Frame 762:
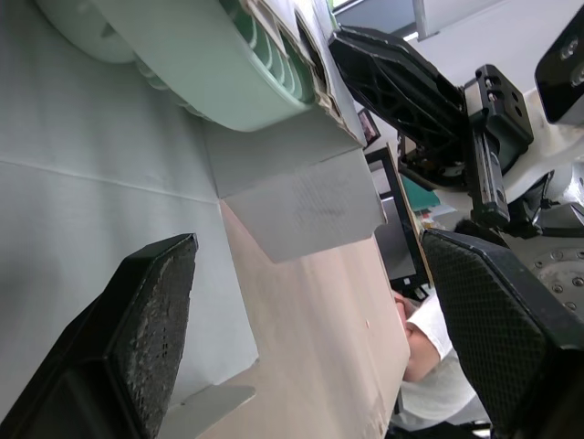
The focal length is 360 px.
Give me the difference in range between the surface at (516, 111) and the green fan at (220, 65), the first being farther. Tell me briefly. Something like 72 millimeters.
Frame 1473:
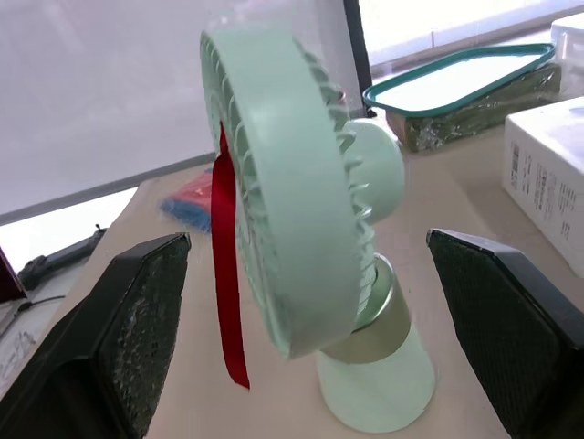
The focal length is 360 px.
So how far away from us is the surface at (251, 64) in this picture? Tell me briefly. 91 millimeters or so.
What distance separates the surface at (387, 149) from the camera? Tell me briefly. The depth is 154 millimeters.
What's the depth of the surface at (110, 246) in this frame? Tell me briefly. 522 millimeters, roughly.
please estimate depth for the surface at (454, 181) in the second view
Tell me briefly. 421 millimeters from the camera.
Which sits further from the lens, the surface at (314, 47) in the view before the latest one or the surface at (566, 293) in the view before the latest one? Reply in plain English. The surface at (566, 293) in the view before the latest one, by depth.
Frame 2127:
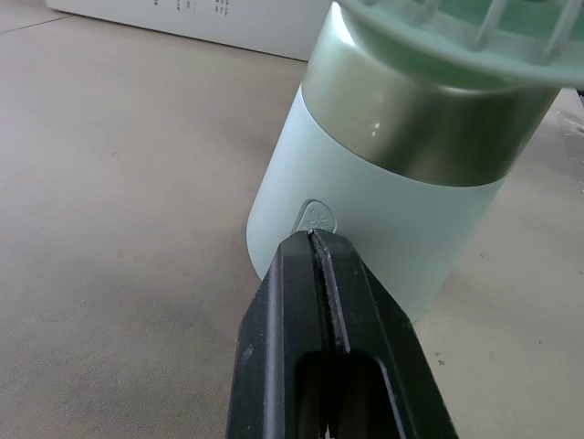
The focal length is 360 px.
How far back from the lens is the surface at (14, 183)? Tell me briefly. It's about 129 millimeters away.
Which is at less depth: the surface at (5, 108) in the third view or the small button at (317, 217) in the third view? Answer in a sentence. The small button at (317, 217) in the third view is closer.
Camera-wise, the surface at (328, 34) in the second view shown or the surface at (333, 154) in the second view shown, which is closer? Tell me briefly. the surface at (333, 154) in the second view shown
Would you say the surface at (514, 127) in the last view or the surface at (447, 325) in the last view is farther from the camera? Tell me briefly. The surface at (447, 325) in the last view is further.
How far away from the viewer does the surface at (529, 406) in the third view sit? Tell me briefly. The depth is 114 millimeters.
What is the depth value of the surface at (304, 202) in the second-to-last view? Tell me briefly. I'd estimate 83 millimeters.
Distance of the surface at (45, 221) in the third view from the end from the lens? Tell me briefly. Estimated at 97 millimeters.
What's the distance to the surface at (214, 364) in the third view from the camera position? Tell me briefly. Approximately 100 millimeters.
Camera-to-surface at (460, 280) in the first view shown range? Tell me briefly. Roughly 78 millimeters from the viewpoint.
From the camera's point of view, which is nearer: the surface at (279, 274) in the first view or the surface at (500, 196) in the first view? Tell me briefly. The surface at (500, 196) in the first view sits closer.
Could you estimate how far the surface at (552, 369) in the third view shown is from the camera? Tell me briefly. It's about 126 millimeters away.
